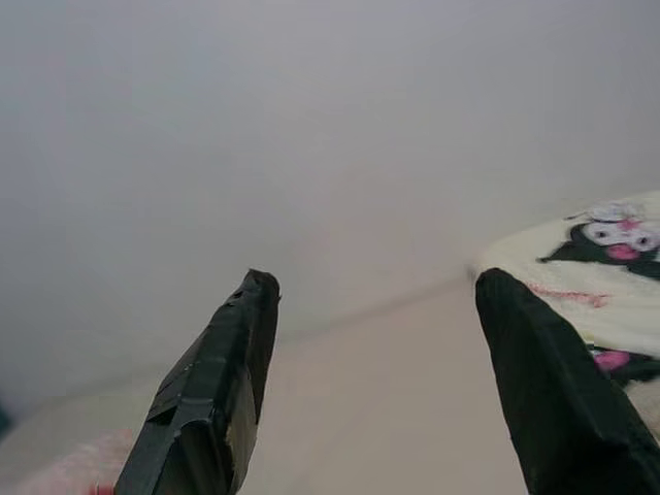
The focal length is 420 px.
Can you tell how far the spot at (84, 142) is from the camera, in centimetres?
87.7

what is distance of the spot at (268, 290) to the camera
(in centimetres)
10.1

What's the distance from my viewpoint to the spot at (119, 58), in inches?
32.6

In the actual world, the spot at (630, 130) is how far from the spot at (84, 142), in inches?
45.8

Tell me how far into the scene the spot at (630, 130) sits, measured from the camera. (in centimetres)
90.2

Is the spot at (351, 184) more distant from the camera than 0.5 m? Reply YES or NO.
YES

